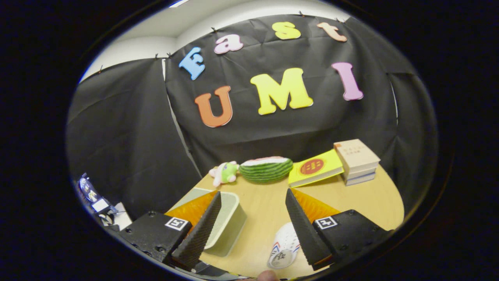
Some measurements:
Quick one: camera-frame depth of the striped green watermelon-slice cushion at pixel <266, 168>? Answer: I'd say 59.6 cm.
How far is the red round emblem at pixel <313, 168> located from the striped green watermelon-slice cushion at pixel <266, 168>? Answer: 23.6 cm or so.
